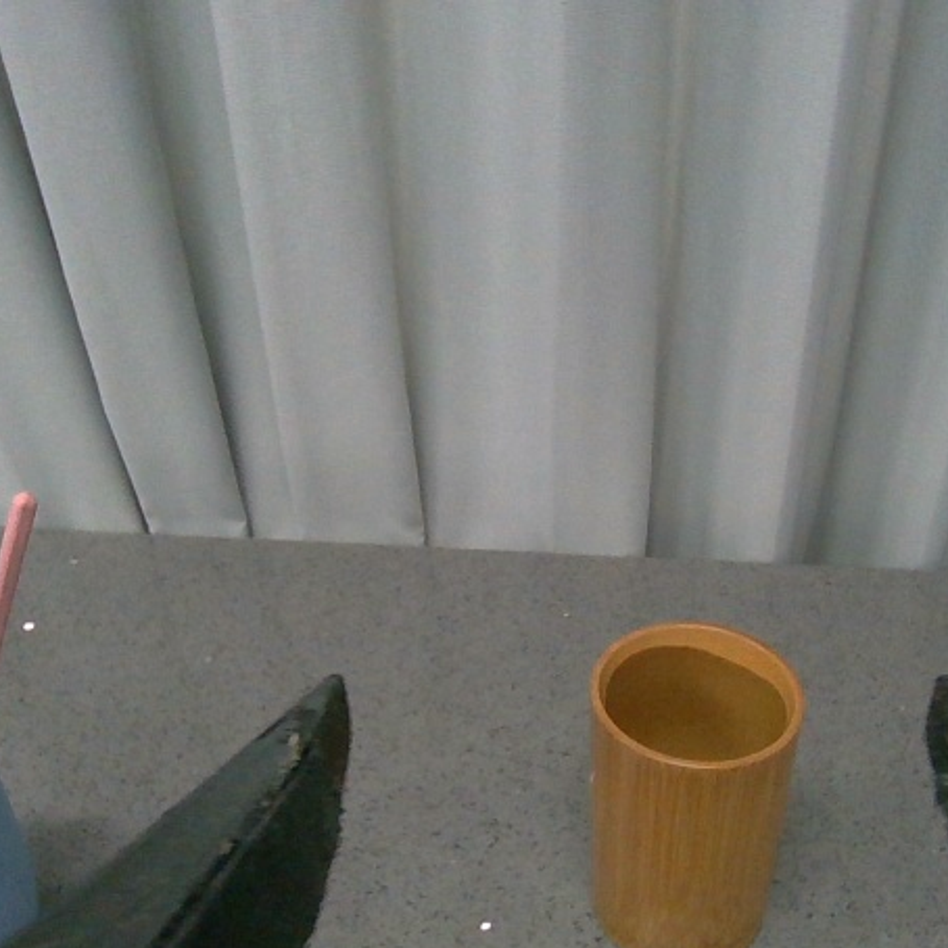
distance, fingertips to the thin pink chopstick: 28.0 centimetres.
